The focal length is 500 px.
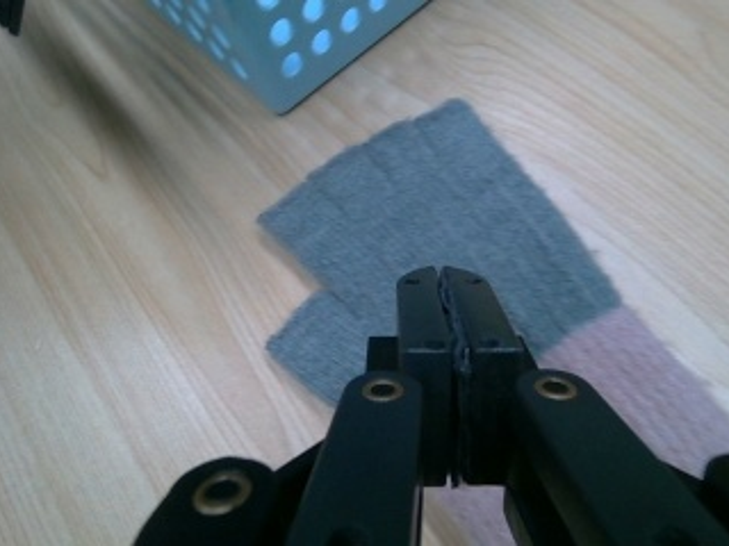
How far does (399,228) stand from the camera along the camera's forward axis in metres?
0.177

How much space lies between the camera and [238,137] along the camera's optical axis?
0.680 feet

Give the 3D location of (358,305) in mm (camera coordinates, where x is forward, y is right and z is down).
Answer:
(170, -2, 11)

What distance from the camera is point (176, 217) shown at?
0.197 m

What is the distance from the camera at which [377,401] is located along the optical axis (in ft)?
0.221

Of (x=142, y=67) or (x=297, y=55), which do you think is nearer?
(x=297, y=55)

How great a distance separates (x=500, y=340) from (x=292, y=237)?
120mm

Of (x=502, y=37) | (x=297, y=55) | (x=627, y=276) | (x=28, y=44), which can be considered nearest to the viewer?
(x=627, y=276)

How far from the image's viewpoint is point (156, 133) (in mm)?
214

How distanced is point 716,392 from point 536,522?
122 millimetres

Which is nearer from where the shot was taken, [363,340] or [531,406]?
[531,406]

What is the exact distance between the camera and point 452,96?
20.1cm

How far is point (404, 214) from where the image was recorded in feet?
0.587

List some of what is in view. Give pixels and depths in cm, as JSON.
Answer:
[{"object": "grey knit", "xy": [449, 228], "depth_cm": 17.4}]

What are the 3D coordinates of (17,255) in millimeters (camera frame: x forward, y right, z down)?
(200, -135, -7)

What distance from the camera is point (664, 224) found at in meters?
0.170

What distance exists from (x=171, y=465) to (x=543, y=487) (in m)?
0.134

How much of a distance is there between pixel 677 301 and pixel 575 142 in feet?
0.231
